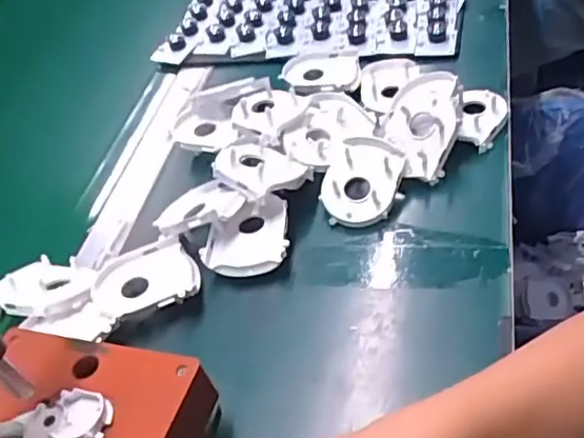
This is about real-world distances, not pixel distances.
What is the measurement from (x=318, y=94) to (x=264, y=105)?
0.190 feet

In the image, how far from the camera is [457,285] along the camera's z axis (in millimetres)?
486

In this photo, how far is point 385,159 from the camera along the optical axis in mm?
548

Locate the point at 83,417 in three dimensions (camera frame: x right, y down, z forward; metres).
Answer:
(-0.125, 0.121, 0.391)

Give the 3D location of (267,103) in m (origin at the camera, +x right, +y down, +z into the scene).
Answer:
(-0.022, -0.112, 0.635)

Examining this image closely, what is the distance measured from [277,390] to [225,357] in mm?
54

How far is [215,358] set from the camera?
49.0cm

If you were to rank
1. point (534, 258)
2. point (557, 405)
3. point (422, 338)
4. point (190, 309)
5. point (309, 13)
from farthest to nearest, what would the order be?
1. point (534, 258)
2. point (309, 13)
3. point (190, 309)
4. point (422, 338)
5. point (557, 405)

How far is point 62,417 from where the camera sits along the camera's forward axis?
39.4 cm

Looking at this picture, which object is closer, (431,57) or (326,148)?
(326,148)

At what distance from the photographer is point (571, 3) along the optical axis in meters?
0.994

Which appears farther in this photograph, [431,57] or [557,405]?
[431,57]

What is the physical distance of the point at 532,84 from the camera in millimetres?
1081

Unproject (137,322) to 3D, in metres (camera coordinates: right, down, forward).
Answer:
(-0.121, 0.083, 0.511)

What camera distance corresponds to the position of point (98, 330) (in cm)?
50.5

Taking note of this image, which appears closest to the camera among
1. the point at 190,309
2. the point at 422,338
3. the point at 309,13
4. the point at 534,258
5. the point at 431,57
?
the point at 422,338

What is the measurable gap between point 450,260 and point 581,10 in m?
0.718

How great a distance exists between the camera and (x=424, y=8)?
745mm

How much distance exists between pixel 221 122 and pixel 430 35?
0.249m

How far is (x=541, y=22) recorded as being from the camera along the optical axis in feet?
3.304

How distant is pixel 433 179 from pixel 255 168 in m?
0.157

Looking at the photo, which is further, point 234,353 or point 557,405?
point 234,353

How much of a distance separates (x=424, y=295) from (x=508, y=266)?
0.071 meters
